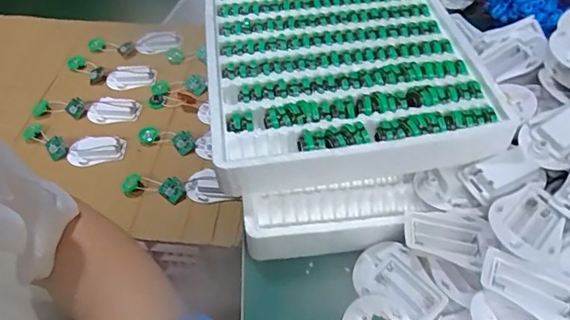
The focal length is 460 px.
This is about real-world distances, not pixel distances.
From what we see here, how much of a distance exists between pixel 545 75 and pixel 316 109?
0.223m

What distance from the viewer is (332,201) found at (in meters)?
0.410

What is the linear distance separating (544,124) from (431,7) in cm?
17.6

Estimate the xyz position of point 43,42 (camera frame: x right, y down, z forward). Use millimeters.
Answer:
(-436, -213, 835)

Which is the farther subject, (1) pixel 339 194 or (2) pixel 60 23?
(2) pixel 60 23

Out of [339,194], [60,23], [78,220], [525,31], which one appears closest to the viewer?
[78,220]

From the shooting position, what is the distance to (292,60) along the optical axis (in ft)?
1.467

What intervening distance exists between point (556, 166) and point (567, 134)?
28 millimetres

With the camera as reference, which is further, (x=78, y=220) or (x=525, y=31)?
(x=525, y=31)

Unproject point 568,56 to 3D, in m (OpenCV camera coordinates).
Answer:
(0.247, -0.090, 0.403)

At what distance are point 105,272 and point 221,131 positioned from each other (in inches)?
5.61

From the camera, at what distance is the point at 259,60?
1.469 feet

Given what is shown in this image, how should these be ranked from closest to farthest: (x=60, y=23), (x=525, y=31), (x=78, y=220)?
(x=78, y=220), (x=525, y=31), (x=60, y=23)

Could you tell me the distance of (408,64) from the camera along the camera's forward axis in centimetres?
42.6

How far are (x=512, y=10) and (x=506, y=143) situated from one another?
0.785ft

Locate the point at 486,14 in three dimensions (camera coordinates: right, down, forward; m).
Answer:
(0.249, -0.180, 0.571)

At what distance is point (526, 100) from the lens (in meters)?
0.420

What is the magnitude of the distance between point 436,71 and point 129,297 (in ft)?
1.068

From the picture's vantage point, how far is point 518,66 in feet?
1.503

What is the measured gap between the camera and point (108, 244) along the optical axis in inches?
14.69

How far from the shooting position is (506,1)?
0.540 meters

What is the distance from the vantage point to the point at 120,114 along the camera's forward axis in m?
0.690

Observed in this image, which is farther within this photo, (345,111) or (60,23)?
(60,23)
